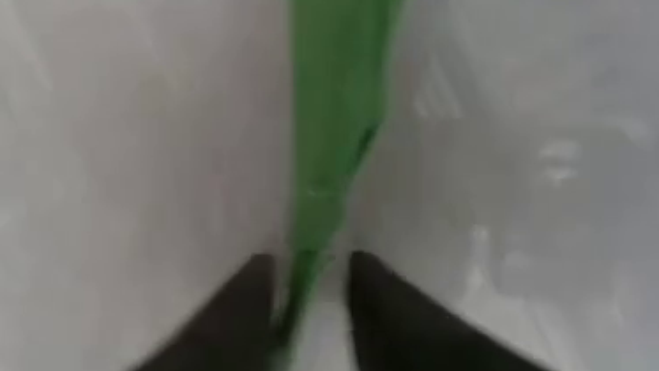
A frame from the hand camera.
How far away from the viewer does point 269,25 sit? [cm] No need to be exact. approximately 8 centimeters
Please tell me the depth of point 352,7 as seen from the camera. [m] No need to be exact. approximately 0.09 meters
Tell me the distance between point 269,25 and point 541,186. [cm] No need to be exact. approximately 5 centimeters
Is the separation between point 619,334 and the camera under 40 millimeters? no
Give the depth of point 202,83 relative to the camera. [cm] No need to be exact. approximately 9 centimeters
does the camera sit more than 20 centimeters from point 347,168 no
